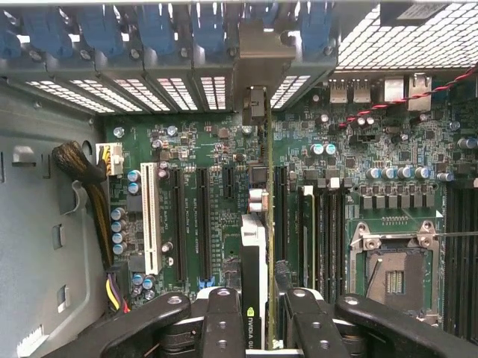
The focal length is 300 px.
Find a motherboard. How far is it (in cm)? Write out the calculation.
Position in the image: (362, 186)
Opposite edges: (111, 211), (447, 204)
Apparent span = sqrt((447 - 111)^2 + (211 - 204)^2) = 336 px
True span: about 27.2 cm
Depth = focal length * true span / apparent span = 300 * 27.2 / 336 = 24.3 cm
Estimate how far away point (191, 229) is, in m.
0.23
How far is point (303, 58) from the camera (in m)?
0.12
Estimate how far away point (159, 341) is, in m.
0.09
